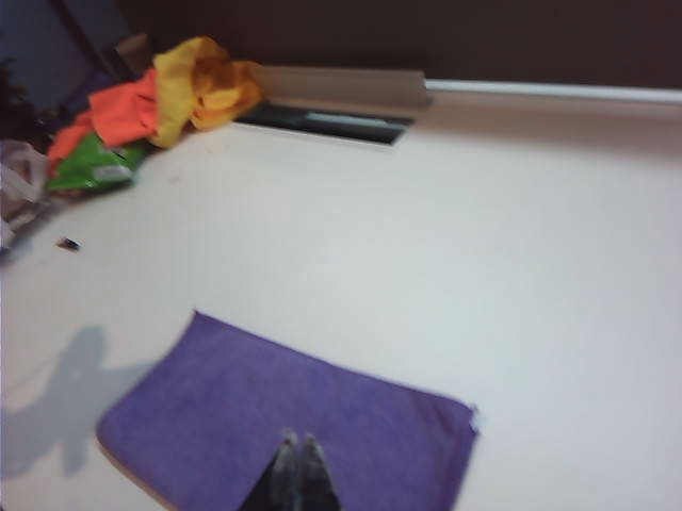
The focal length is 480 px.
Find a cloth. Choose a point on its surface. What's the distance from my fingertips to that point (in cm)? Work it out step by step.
Where the fingertips would meet: at (301, 442), depth ≈ 9.6 cm
Cloth: at (205, 89), depth ≈ 87.1 cm
Forward = object depth - fingertip depth = 87.1 - 9.6 = 77.5 cm
Right of the fingertips ≈ -24.5 cm
Down from the fingertips ≈ -33.1 cm
Straight-line distance = √(forward² + right² + down²) = √(77.5² + (-24.5)² + (-33.1)²) = 87.8 cm
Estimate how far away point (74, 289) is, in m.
0.623
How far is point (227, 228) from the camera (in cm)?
62.1
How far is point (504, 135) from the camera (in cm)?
58.5
